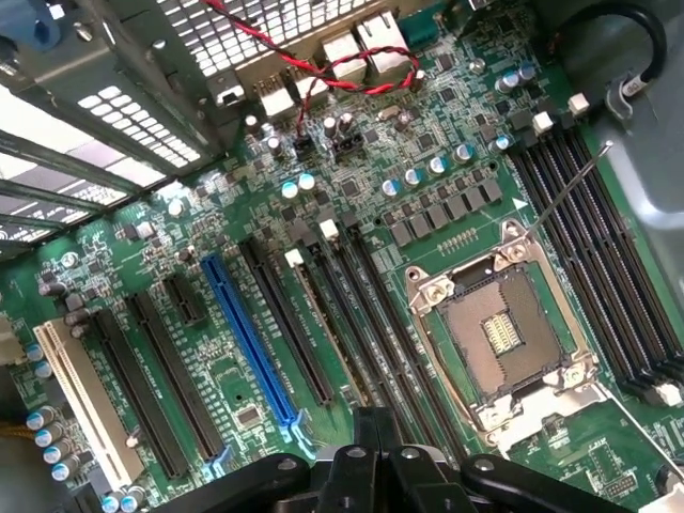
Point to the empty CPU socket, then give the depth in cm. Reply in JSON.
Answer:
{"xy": [500, 333], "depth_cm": 21.8}

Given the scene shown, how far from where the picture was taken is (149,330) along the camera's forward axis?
20.4 centimetres

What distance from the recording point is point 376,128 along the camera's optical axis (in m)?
0.216

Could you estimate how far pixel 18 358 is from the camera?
20.5cm

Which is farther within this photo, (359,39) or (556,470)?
(556,470)

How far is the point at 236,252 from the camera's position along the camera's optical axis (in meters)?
0.213

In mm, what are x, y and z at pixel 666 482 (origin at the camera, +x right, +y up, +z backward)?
(169, -115, -217)

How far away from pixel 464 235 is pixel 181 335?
15.3 centimetres

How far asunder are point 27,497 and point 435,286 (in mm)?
217

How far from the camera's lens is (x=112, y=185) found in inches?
7.31

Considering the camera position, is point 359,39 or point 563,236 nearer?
point 359,39

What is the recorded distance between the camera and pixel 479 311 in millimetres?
216

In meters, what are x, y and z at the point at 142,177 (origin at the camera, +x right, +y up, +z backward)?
(-0.093, 0.039, -0.196)

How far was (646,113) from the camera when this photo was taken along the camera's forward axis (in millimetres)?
192

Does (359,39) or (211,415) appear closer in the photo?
(359,39)

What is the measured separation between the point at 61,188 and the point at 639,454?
1.002 feet

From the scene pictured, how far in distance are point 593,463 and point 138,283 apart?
10.03 inches

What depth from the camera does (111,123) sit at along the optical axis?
0.135 meters
